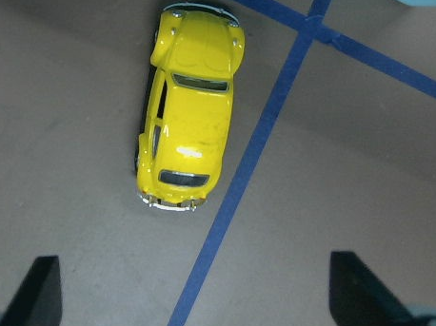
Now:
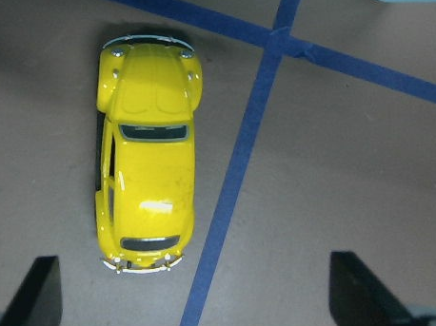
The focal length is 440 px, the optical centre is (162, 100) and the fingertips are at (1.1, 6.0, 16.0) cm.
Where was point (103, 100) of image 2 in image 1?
[158, 54]
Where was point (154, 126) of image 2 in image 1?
[201, 79]
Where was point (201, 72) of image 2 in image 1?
[243, 42]
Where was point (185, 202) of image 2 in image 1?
[219, 145]
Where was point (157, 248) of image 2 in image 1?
[189, 184]
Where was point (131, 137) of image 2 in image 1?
[181, 83]
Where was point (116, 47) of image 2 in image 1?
[175, 10]
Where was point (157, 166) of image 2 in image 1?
[200, 110]
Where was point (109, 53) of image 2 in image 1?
[170, 14]
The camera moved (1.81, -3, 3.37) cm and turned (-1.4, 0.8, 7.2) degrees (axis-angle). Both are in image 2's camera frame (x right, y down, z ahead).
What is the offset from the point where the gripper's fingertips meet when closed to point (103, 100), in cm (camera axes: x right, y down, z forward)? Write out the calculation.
In image 1: (158, 54)
Lens distortion: small
With the camera's turn undone = (158, 54) rotated by (1.4, -0.8, -7.2) degrees = (145, 44)
Disparity in y = 44 - 100 = -56 px
Pixels from centre = 44 - 100 = -56 px
Depth = (focal length * move down - pixels from centre * move ahead) / disparity = (440 * (-3) - (-56) * 3.37) / (-56) = (-1320 - (-188.72)) / (-56) = -1131.28 / (-56) = 20.2 cm
Right of the camera = (x - centre x) * depth / focal length = (103 - 162) * 20.2 / 440 = -2.7 cm
Down from the camera = (y - centre y) * depth / focal length = (100 - 100) * 20.2 / 440 = 0.0 cm
From the fingertips = (right, down, depth) - fingertips = (-2.7, 0.0, 20.2) - (1.1, 6.0, 16.0) = (-3.8, -6.0, 4.2) cm
If I closed now, would that point be between the fingertips? no
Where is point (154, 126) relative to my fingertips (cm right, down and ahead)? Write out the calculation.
In image 1: (201, 79)
Lens distortion: small
With the camera's turn undone = (201, 79) rotated by (1.4, -0.8, -7.2) degrees = (191, 64)
Disparity in y = 64 - 126 = -62 px
Pixels from centre = 64 - 100 = -36 px
Depth = (focal length * move down - pixels from centre * move ahead) / disparity = (440 * (-3) - (-36) * 3.37) / (-62) = (-1320 - (-121.32)) / (-62) = -1198.68 / (-62) = 19.3 cm
Right of the camera = (x - centre x) * depth / focal length = (154 - 162) * 19.3 / 440 = -0.4 cm
Down from the camera = (y - centre y) * depth / focal length = (126 - 100) * 19.3 / 440 = 1.1 cm
From the fingertips = (right, down, depth) - fingertips = (-0.4, 1.1, 19.3) - (1.1, 6.0, 16.0) = (-1.5, -4.9, 3.3) cm
If I closed now, would that point be between the fingertips? no
